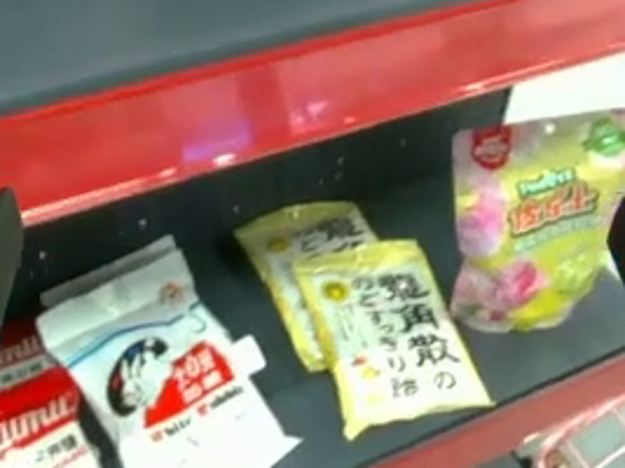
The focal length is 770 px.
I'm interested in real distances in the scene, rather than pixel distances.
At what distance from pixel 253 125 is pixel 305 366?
0.399 m

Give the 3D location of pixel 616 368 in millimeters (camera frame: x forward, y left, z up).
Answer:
(700, -270, -121)

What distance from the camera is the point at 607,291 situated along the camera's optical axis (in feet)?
2.458

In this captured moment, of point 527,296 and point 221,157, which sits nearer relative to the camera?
point 221,157

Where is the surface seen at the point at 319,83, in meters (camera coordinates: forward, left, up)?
(0.305, -0.002, 0.059)

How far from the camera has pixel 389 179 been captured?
0.834m

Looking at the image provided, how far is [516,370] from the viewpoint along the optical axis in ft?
2.227

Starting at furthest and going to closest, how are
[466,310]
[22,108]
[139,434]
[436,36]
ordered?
[466,310] → [139,434] → [436,36] → [22,108]

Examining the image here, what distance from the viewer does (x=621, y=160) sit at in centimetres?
64.2

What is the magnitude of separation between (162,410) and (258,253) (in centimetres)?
20.4

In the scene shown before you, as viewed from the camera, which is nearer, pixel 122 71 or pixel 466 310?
pixel 122 71

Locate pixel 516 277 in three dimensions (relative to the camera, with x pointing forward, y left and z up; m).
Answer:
(0.668, -0.173, -0.038)

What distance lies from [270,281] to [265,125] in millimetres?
430

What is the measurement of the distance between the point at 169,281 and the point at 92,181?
1.294ft

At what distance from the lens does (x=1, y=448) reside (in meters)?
0.554

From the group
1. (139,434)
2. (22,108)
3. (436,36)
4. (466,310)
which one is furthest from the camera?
(466,310)

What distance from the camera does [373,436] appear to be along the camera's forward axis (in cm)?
62.3

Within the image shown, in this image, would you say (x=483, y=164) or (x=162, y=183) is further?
(x=483, y=164)

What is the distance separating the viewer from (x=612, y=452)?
1112mm

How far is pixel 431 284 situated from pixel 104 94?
49.2 cm

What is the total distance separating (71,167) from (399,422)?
432 mm

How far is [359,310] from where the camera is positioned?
684mm

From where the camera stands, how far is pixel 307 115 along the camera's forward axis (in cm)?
30.7
